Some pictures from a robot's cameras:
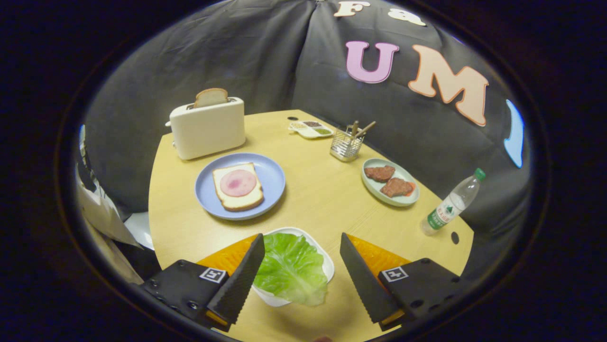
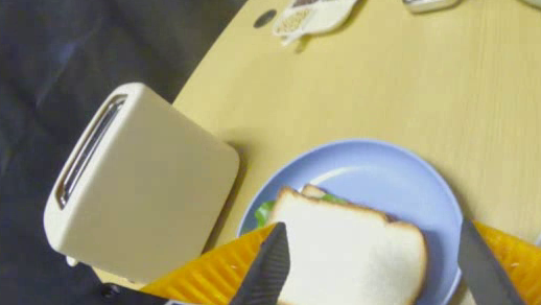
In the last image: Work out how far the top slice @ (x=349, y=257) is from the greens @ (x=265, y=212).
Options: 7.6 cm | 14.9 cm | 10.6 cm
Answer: 10.6 cm
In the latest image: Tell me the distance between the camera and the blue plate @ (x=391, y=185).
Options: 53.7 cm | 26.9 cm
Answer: 26.9 cm
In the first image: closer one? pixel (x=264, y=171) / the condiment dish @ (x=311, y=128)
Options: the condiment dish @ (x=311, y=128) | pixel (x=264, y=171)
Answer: pixel (x=264, y=171)
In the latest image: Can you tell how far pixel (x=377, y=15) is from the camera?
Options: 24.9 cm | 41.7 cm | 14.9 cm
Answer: 41.7 cm
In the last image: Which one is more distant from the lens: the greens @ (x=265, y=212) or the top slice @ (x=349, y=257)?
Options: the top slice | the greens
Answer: the greens
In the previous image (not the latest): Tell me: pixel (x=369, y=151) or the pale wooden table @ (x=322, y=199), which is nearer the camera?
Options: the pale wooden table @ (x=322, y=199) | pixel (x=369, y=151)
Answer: the pale wooden table @ (x=322, y=199)
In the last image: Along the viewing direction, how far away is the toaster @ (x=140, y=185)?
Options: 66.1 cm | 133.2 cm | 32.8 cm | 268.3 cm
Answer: 32.8 cm
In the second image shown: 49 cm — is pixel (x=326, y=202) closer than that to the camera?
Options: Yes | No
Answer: Yes
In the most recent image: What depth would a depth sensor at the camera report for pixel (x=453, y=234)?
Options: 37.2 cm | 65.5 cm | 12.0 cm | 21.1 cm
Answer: 21.1 cm
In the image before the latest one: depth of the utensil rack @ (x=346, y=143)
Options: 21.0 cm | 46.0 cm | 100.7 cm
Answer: 46.0 cm
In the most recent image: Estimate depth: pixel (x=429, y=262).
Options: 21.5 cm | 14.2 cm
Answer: 21.5 cm
